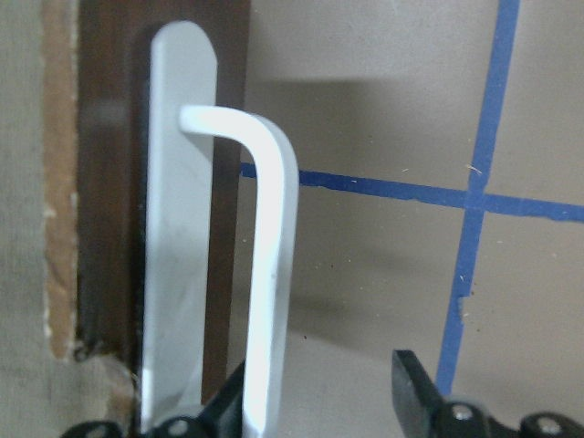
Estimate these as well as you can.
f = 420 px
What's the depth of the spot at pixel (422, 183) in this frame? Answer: 0.241 meters
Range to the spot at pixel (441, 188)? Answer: 0.237 meters
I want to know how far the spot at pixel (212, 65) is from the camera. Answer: 0.133 meters
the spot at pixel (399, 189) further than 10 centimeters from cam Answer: yes
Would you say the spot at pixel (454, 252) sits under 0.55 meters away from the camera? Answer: yes
